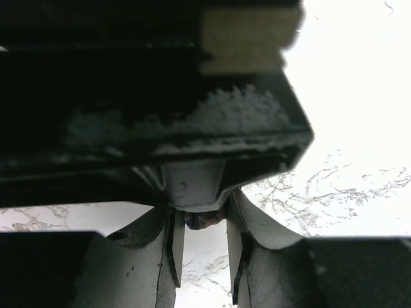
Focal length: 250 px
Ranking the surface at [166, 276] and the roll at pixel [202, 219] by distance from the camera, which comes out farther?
roll at pixel [202, 219]
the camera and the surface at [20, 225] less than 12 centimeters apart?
No.
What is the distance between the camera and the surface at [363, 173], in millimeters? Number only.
161
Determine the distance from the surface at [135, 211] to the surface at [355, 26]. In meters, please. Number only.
0.166
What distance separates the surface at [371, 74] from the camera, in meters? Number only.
0.140
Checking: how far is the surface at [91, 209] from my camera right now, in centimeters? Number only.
16.1
